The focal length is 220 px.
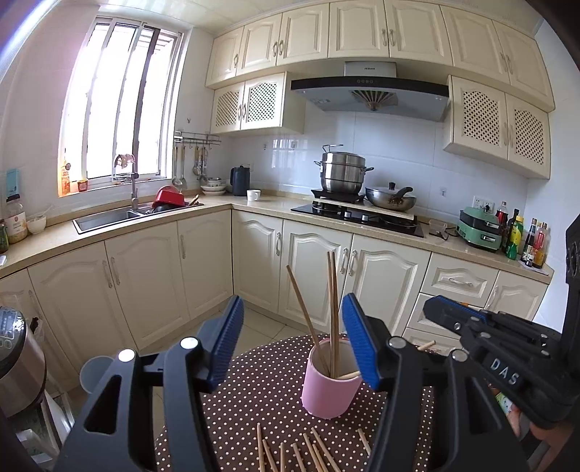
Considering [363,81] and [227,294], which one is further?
[227,294]

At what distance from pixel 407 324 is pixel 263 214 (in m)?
1.015

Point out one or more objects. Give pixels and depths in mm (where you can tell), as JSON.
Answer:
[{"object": "steel cooker", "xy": [18, 363]}, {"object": "brown dotted table", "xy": [261, 381], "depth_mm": 318}, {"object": "pink cup", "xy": [332, 381], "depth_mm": 222}, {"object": "grey bin", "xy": [92, 370]}]

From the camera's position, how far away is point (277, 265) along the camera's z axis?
52.50 inches

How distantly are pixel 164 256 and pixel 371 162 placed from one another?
141.9cm

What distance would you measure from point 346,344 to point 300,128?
5.316 ft

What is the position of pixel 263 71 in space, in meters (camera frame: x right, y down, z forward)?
(-0.198, -1.194, 1.204)

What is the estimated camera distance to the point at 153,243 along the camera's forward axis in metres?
0.938

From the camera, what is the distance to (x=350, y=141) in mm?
1442

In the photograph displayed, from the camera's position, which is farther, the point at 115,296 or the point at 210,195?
the point at 210,195

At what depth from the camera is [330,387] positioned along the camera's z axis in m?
0.226

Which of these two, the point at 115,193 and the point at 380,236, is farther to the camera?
the point at 115,193

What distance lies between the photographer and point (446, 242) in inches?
35.58

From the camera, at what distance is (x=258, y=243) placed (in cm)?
136.3

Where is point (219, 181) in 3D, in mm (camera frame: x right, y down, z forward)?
(-586, -502, 1704)

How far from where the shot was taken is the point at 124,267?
0.807 m

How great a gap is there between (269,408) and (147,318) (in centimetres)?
101.8

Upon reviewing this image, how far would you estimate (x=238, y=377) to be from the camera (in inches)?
12.60
